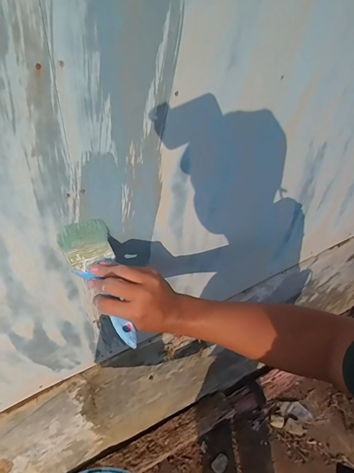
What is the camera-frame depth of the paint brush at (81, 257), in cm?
46.9
